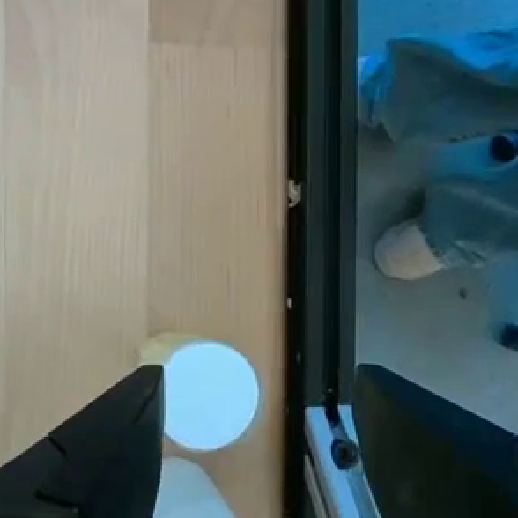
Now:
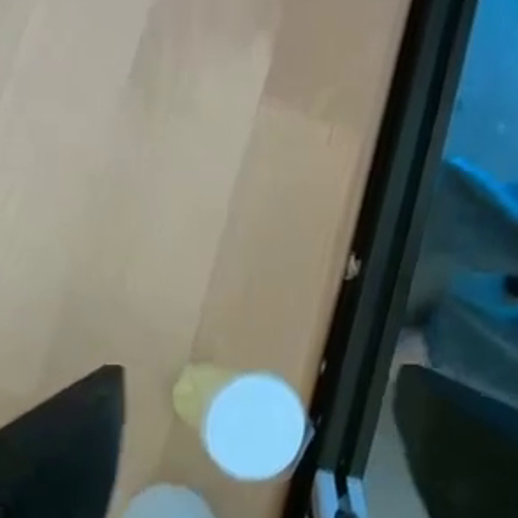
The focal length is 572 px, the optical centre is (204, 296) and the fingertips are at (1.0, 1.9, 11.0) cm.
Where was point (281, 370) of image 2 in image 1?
[243, 319]
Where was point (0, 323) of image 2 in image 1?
out of view
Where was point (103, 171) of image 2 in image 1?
[6, 166]
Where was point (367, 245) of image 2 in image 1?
[301, 166]
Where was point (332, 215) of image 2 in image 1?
[258, 143]
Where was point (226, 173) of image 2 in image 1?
[135, 133]
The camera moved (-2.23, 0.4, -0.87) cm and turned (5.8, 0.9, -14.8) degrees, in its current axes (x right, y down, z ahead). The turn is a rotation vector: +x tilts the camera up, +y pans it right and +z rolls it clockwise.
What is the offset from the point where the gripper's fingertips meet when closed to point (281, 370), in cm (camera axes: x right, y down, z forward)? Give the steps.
Same point in image 1: (243, 319)
Lens distortion: small
Corrected for the turn = (243, 319) rotated by (-5.8, -0.9, 14.8) degrees = (220, 385)
Parallax in x = 220 − 281 = -61 px
Pixels from centre = 220 − 204 = 16 px
Depth = (focal length × move right − pixels from centre × move ahead) ÷ parallax = (572 × (-2.23) − 16 × (-0.87)) ÷ (-61) = (-1275.56 − (-13.92)) ÷ (-61) = -1261.64 ÷ (-61) = 20.7 cm
Right of the camera = (x − centre x) × depth ÷ focal length = (281 − 204) × 20.7 ÷ 572 = 2.8 cm
Down from the camera = (y − centre y) × depth ÷ focal length = (370 − 296) × 20.7 ÷ 572 = 2.7 cm
Offset = (right, down, depth) − fingertips = (2.8, 2.7, 20.7) − (1.0, 1.9, 11.0) = (1.8, 0.8, 9.7) cm
If I closed now, would that point be between the fingertips? no
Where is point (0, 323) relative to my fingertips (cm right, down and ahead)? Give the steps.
Same point in image 1: out of view, so can't triangulate
Depth ≈ 19.3 cm
Right of the camera = (x − centre x) × depth ÷ focal length = (0 − 204) × 19.3 ÷ 572 = -6.9 cm
Down from the camera = (y − centre y) × depth ÷ focal length = (323 − 296) × 19.3 ÷ 572 = 0.9 cm
Offset = (right, down, depth) − fingertips = (-6.9, 0.9, 19.3) − (1.0, 1.9, 11.0) = (-7.9, -1.0, 8.3) cm
If I closed now, would that point be between the fingertips? no
